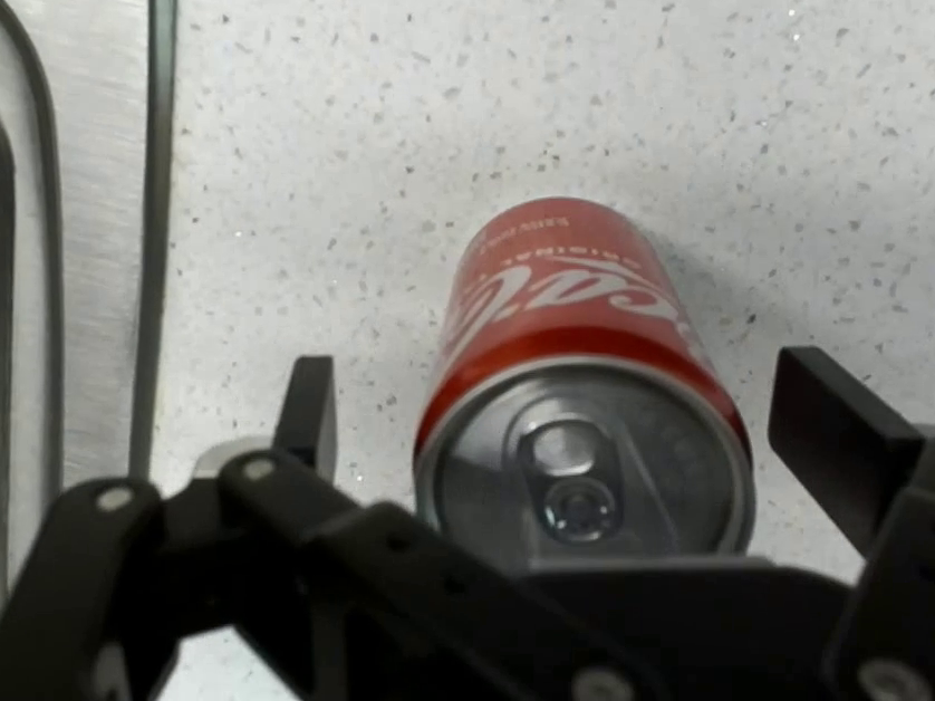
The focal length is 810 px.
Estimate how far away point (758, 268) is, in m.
0.217
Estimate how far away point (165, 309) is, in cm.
24.7
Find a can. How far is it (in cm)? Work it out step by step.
Pixel: (584, 442)
Edge pixels: (431, 393), (715, 373)
Apparent span = sqrt((715 - 431)^2 + (393 - 373)^2) = 285 px
True span: about 4.6 cm
Distance from the camera = focal length * true span / apparent span = 810 * 4.6 / 285 = 13.1 cm
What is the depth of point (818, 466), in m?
0.143
